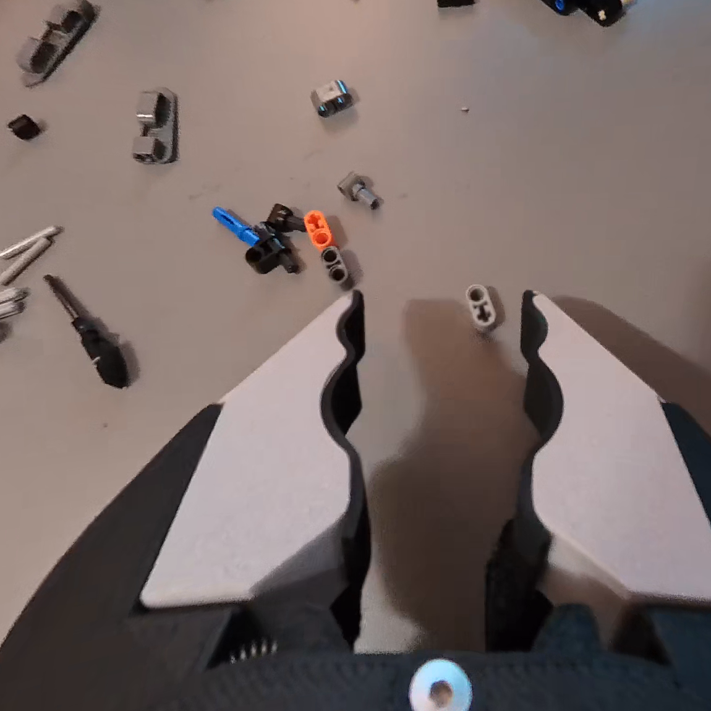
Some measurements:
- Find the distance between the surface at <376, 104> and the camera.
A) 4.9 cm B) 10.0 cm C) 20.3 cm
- C
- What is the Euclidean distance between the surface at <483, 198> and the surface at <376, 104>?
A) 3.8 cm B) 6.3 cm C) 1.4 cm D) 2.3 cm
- B
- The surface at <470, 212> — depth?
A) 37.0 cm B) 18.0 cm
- B
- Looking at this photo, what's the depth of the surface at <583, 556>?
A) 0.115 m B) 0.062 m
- B
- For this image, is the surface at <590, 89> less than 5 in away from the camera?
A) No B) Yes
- A
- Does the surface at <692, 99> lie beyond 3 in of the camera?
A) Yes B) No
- A
